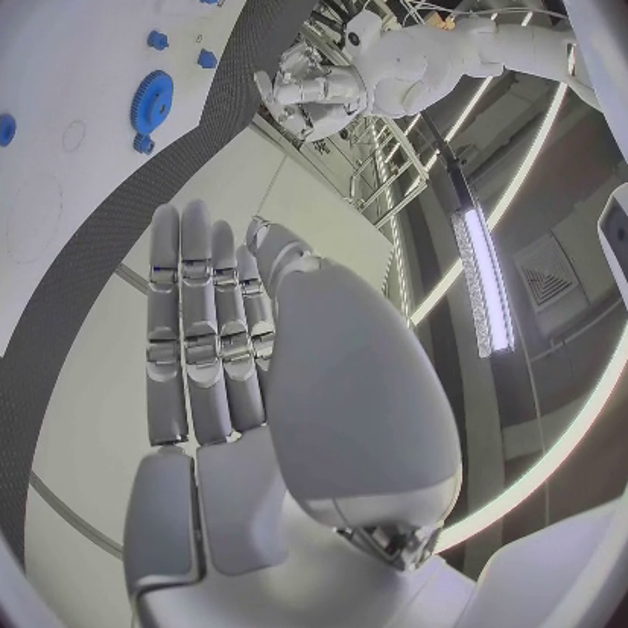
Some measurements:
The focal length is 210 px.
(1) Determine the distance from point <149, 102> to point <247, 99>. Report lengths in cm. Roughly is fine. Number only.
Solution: 42
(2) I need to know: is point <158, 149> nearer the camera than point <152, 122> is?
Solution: no
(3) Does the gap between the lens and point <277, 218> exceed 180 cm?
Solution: no
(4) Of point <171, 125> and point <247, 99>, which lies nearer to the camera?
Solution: point <171, 125>
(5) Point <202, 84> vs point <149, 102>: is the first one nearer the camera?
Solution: no
